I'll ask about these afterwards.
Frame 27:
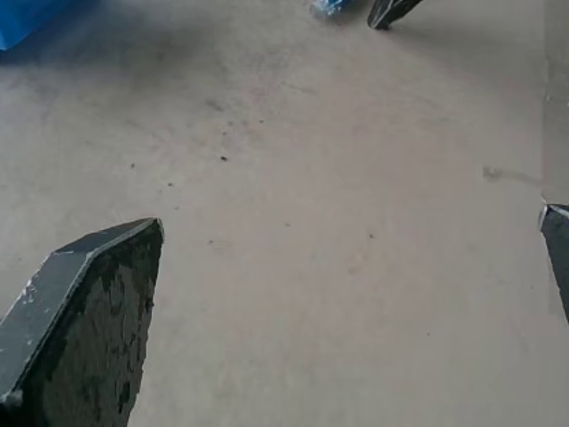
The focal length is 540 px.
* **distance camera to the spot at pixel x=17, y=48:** 0.26m
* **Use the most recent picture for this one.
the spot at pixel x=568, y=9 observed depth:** 0.37m
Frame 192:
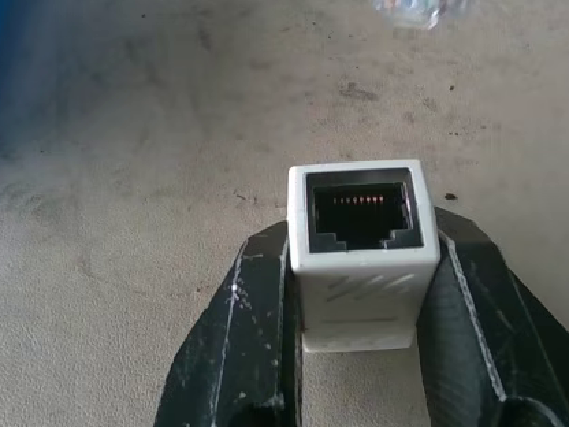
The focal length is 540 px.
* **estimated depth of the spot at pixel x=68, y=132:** 0.13m
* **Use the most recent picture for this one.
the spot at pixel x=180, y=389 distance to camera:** 0.06m
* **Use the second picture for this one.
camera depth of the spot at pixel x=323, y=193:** 0.09m
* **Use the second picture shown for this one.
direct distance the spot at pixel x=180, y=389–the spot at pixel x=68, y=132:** 0.08m
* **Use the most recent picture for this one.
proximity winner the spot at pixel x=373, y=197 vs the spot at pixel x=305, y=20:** The spot at pixel x=373, y=197
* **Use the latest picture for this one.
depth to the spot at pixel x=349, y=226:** 0.09m
